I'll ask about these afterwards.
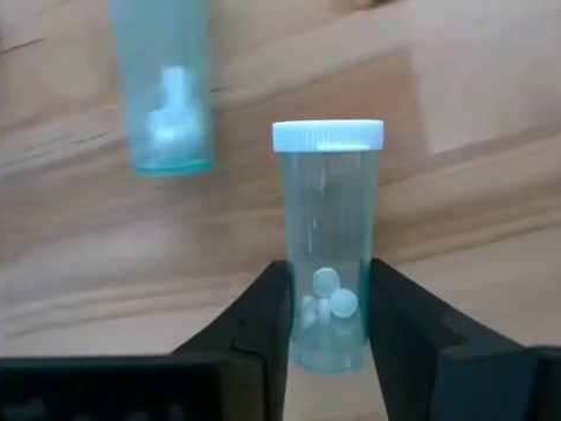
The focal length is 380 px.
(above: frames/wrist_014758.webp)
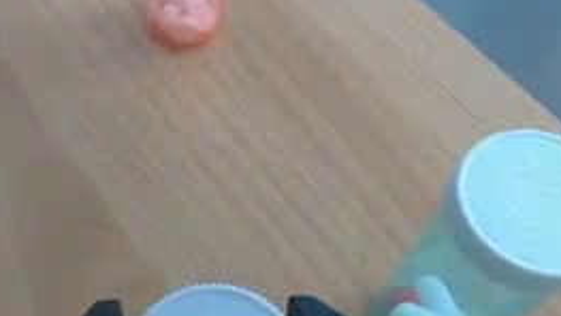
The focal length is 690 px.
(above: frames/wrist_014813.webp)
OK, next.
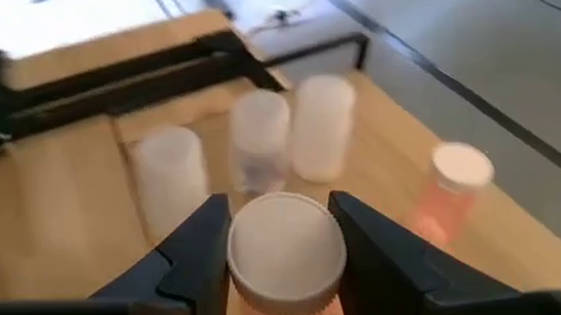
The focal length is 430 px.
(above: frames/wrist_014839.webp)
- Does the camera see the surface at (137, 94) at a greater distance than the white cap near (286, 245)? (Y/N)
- Y
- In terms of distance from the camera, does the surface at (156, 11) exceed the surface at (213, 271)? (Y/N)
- Y
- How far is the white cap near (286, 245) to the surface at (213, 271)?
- about 2.2 centimeters
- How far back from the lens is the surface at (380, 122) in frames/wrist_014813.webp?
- about 20.4 centimeters
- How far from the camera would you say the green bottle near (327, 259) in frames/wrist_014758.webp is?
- about 9.6 centimeters
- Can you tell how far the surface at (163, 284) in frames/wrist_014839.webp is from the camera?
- about 6.2 centimeters
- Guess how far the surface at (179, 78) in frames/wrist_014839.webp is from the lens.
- about 56.2 centimeters
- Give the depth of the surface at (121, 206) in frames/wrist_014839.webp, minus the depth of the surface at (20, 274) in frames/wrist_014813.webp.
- 26.7 centimeters
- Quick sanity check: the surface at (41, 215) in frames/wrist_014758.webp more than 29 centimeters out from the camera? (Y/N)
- N
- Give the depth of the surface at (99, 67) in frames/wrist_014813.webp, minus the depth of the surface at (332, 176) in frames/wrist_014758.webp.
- 11.1 centimeters
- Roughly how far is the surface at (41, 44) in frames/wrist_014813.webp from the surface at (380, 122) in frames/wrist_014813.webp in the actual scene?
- about 10.2 centimeters
